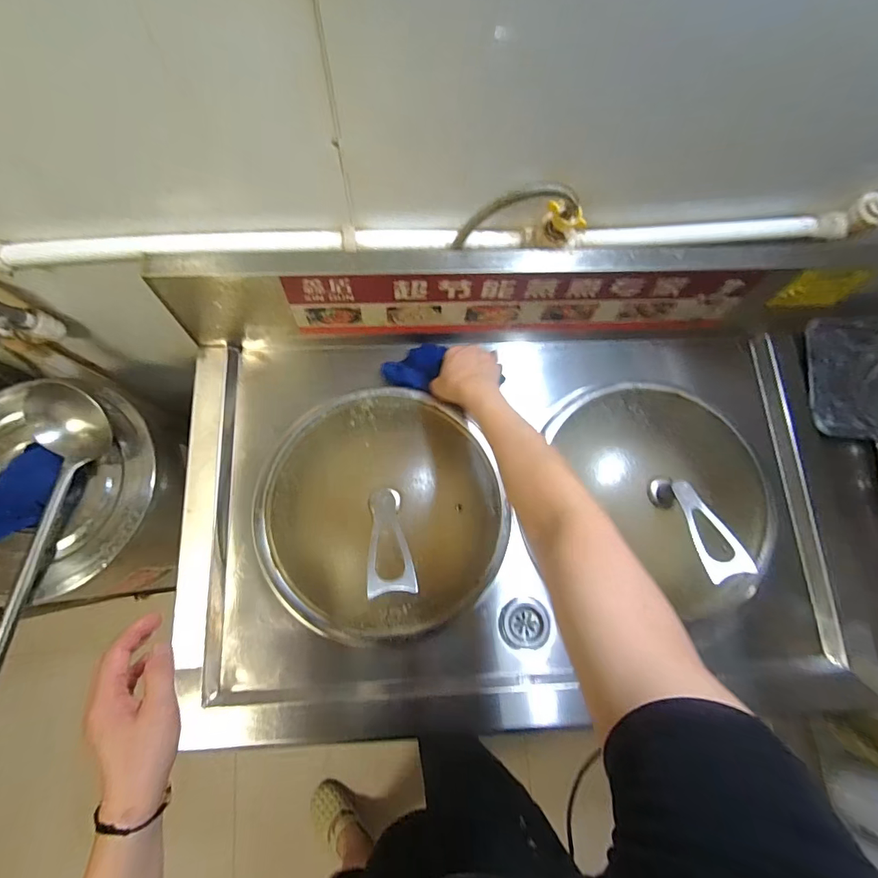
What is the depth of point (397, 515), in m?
0.476
